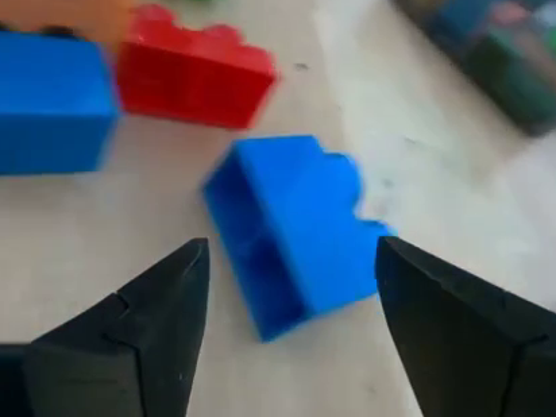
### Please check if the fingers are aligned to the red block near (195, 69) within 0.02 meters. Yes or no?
No

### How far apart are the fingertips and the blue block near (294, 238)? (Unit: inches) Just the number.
1

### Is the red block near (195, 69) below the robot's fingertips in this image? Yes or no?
No

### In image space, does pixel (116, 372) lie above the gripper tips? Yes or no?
No

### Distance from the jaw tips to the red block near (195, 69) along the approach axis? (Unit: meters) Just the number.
0.07

